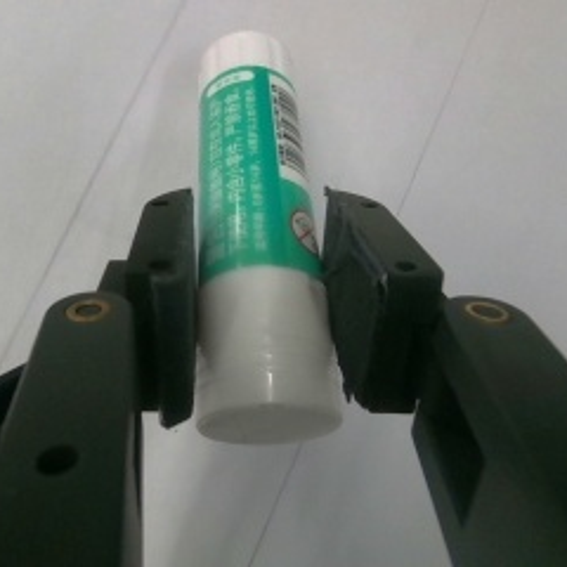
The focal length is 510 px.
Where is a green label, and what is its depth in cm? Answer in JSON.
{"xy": [256, 225], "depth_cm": 9.0}
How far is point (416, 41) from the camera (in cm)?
16.5
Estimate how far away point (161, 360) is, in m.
0.080
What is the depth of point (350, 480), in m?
0.150
